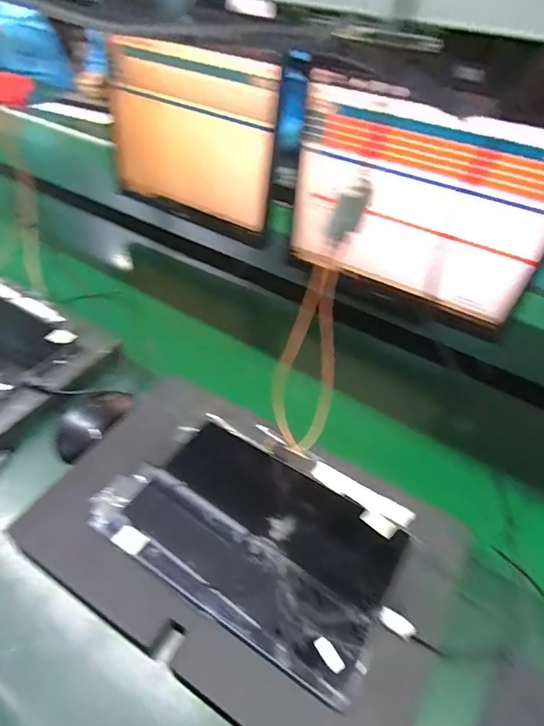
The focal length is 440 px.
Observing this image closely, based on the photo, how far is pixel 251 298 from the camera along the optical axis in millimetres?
904

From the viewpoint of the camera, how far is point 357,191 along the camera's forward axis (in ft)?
1.062

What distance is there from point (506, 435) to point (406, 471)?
222mm

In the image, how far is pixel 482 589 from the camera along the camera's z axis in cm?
41.0

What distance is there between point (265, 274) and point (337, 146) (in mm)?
302

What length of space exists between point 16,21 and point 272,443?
190.9 cm

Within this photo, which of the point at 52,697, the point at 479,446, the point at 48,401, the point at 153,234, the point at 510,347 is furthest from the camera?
the point at 153,234

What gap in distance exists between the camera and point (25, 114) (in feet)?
4.452

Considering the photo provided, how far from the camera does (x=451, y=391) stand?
2.372 ft

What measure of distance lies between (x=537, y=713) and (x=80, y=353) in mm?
598

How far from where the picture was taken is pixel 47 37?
1.641m

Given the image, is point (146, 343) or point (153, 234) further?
point (153, 234)

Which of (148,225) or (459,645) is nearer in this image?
(459,645)

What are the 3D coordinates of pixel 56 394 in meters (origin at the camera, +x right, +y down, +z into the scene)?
(-0.265, 0.040, 0.524)

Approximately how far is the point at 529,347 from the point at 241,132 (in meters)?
0.841

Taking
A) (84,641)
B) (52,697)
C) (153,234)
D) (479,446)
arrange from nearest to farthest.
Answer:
(52,697) → (84,641) → (479,446) → (153,234)

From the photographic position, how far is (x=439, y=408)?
0.744m

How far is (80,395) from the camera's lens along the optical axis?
52.4 cm

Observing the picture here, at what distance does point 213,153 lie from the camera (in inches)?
46.48

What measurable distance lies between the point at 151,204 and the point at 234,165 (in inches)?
17.19

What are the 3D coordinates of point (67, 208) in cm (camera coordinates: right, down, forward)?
(-45.1, -33.8, 96.9)

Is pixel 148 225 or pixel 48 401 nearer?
pixel 48 401

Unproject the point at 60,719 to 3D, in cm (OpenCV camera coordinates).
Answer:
(-16.7, 28.3, 31.9)
